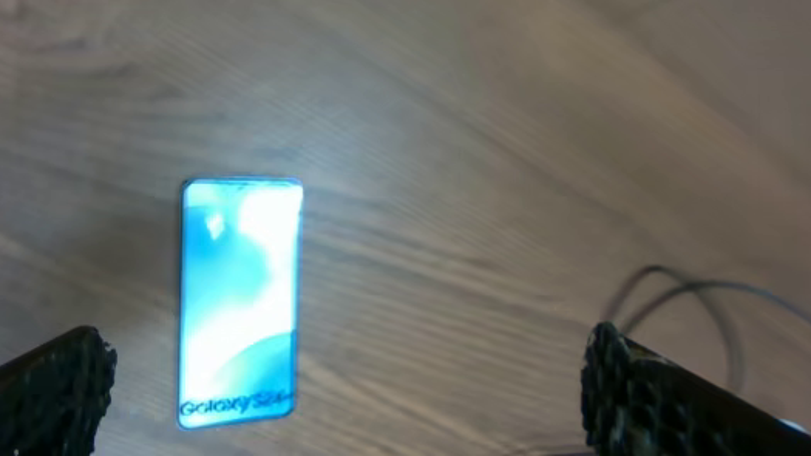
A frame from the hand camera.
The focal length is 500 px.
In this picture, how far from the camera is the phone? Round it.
13 in
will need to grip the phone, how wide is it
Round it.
3 in
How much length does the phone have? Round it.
6 in
